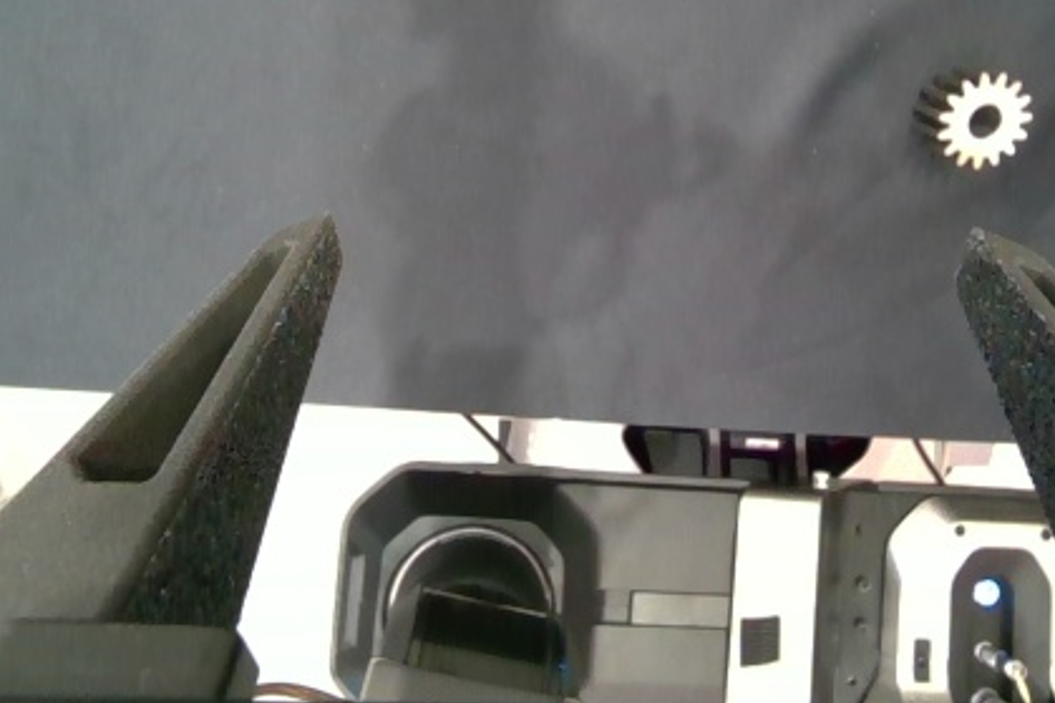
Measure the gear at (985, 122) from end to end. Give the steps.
Actual span ≈ 4.4 cm
Edge pixels: (947, 76), (1011, 154)
Span in pixels = sqrt((1011 - 947)^2 + (154 - 76)^2) = 101 px
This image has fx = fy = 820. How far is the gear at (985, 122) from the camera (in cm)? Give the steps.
Distance from the camera = focal length * actual span / span in pixels = 820 * 4.4 / 101 = 35.7 cm
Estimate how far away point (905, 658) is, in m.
0.53
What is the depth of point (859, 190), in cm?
38.7
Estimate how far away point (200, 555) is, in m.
0.08
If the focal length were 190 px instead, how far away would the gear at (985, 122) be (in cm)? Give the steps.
Distance from the camera = focal length * actual span / span in pixels = 190 * 4.4 / 101 = 8.3 cm
